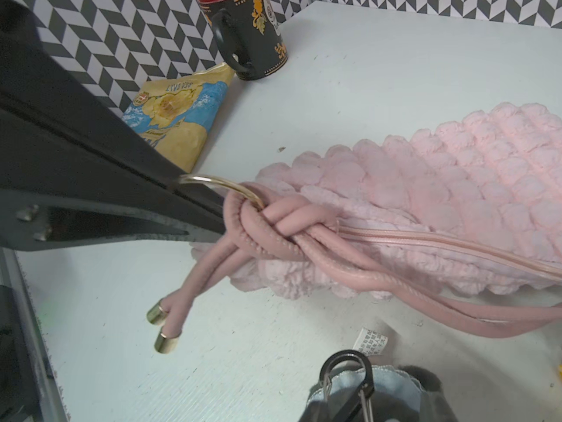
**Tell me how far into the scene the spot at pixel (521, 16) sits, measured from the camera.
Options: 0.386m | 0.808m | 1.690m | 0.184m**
0.386m

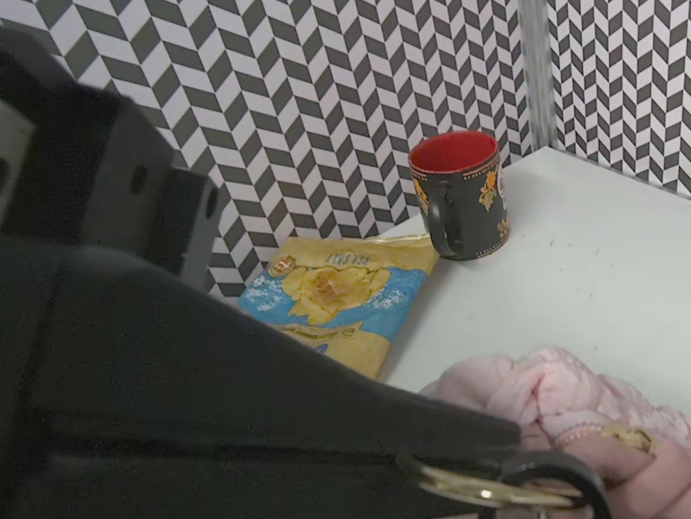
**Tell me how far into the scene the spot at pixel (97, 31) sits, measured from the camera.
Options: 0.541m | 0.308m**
0.541m

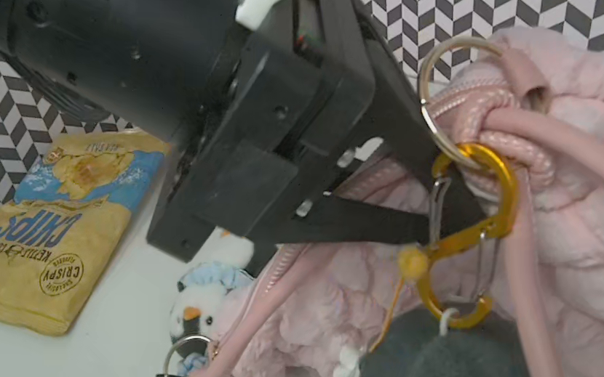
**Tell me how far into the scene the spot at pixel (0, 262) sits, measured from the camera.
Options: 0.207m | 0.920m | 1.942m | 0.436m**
0.436m

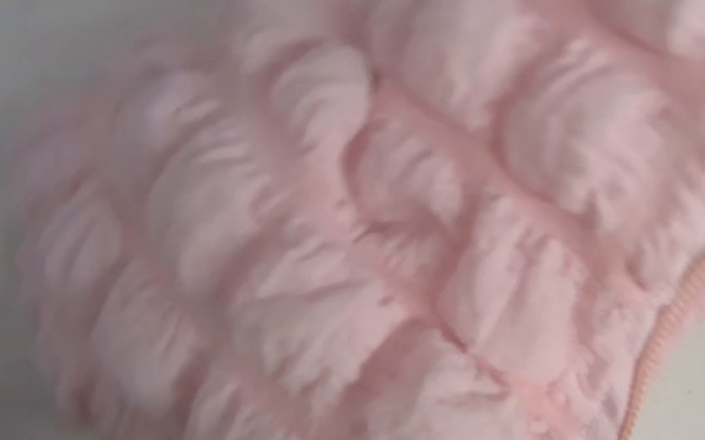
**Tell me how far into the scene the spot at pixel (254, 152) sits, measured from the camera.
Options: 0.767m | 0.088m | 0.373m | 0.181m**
0.088m

